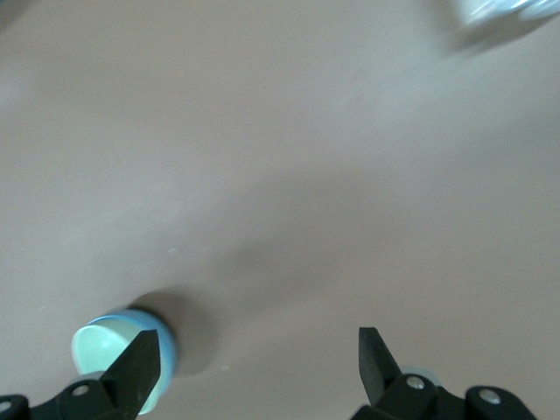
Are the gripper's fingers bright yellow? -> No, they are black.
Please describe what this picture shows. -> A black two-fingered gripper is above a plain, light greyish surface, with a blue and pale green cup-like object near its left finger and a shiny, pale object partly visible at the top right.
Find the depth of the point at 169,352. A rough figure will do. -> 448 mm.
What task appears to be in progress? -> The gripper appears to be positioned near a cup-like object, possibly to pick it up, although the exact task is unclear.
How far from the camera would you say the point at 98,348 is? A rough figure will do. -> 438 mm.
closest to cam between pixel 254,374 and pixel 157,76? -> Pixel 157,76.
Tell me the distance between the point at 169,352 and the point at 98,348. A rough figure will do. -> 91 mm.
